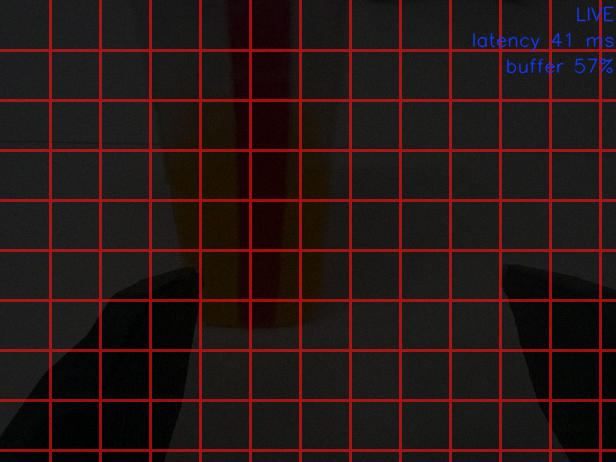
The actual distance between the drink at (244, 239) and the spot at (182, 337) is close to 46 millimetres.
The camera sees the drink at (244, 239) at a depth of 129 millimetres.
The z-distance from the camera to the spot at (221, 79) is 105 millimetres.
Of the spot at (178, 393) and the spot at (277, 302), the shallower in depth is the spot at (178, 393).
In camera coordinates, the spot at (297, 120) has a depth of 112 millimetres.
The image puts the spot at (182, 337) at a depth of 88 millimetres.
